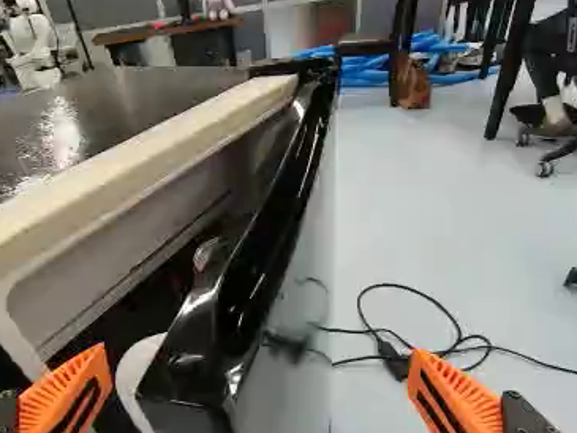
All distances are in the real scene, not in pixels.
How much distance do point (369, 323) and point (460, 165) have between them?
4.092 feet

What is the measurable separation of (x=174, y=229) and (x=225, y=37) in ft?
9.986

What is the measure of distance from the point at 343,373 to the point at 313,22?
3313mm

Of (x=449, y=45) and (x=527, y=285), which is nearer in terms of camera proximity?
(x=527, y=285)

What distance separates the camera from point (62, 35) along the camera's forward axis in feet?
9.644

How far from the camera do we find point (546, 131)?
214.9 cm

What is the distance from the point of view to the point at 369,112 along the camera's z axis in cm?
286.6

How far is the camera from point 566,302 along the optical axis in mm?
1202

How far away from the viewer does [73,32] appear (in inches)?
116.45

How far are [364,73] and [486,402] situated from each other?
11.323 ft

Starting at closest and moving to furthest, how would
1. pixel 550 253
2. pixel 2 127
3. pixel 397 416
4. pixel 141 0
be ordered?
pixel 2 127, pixel 397 416, pixel 550 253, pixel 141 0

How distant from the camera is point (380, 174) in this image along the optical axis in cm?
204.0

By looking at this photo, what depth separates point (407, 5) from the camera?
2834 mm

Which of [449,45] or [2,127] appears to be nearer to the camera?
[2,127]

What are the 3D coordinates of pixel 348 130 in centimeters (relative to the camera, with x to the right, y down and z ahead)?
(38.1, -54.0, 260.6)

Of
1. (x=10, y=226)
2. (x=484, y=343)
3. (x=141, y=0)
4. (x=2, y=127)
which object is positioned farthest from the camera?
(x=141, y=0)

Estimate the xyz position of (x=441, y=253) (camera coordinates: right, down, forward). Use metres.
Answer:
(0.566, 0.146, 1.442)

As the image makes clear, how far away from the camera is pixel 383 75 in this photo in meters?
3.306

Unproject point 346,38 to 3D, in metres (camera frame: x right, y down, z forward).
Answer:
(0.411, -1.262, 3.005)

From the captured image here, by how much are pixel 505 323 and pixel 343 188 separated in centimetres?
99.4

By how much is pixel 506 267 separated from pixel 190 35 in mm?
2882

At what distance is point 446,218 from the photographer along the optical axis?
1644 mm

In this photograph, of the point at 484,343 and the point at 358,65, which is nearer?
the point at 484,343
